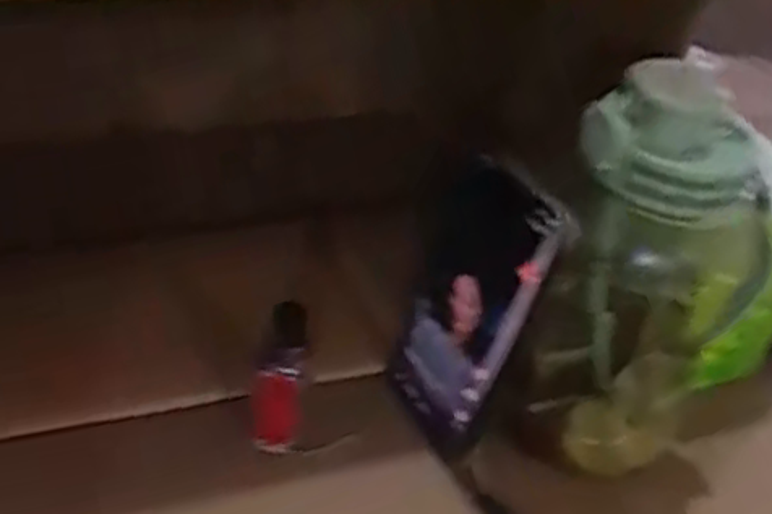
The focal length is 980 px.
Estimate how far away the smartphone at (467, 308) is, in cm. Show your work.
Edges: (528, 178), (416, 423)
Actual span parallel to the image plane ≈ 13.6 cm
Apparent span = √((528 - 416)² + (423 - 178)²) = 269 px
Distance = focal length · actual span / apparent span = 980 · 13.6 / 269 = 49.5 cm
